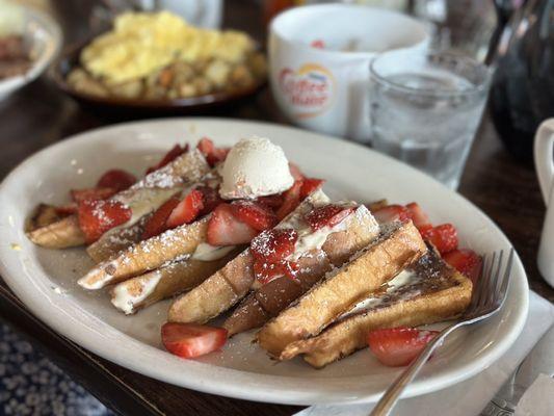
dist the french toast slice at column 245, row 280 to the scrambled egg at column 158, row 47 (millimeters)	285
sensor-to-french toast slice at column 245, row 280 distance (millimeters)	573
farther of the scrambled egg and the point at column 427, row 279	scrambled egg
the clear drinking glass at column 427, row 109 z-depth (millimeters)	689
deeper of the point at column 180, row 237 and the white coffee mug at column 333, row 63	white coffee mug at column 333, row 63
